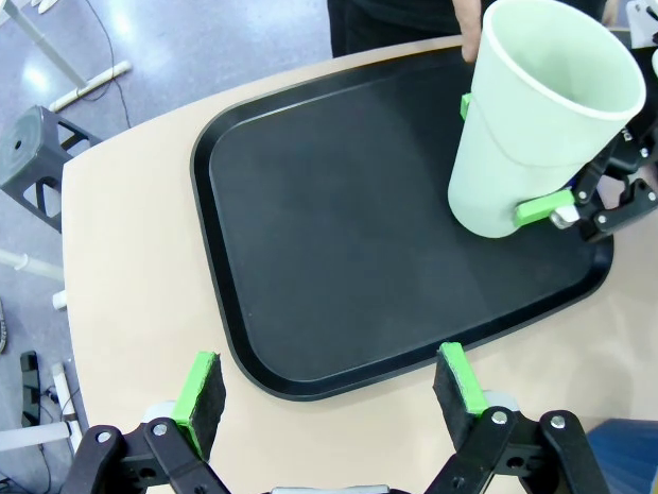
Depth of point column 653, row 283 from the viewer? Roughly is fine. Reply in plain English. The picture puts point column 653, row 283 at a depth of 28 cm.
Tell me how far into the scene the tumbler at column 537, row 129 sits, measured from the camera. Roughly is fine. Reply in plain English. The depth at the tumbler at column 537, row 129 is 15 cm.
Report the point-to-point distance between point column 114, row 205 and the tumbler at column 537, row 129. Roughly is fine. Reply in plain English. Point column 114, row 205 and the tumbler at column 537, row 129 sit about 36 cm from each other.
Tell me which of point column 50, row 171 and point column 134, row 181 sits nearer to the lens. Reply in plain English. Between point column 50, row 171 and point column 134, row 181, the one that comes first in depth is point column 134, row 181.
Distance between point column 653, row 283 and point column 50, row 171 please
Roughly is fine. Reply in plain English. The distance from point column 653, row 283 to point column 50, row 171 is 149 cm.
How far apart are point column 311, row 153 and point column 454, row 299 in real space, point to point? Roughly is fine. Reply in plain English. Measured in 3D, the distance from point column 311, row 153 to point column 454, row 299 is 17 cm.
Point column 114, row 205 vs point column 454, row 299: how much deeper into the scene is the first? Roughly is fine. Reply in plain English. With point column 454, row 299 set to zero depth, point column 114, row 205 sits at 5 cm.
